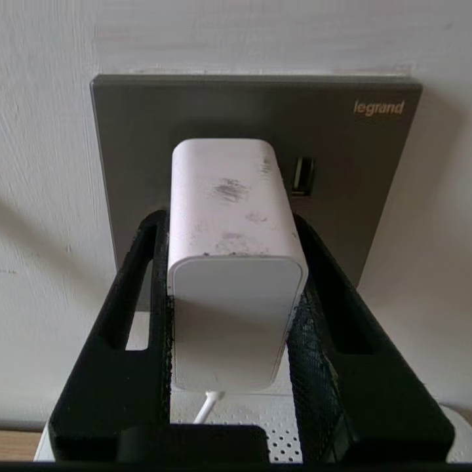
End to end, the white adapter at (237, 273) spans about 7.1 centimeters.
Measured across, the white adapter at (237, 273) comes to 2.9 centimeters.
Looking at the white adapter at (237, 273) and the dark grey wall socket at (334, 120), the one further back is the dark grey wall socket.
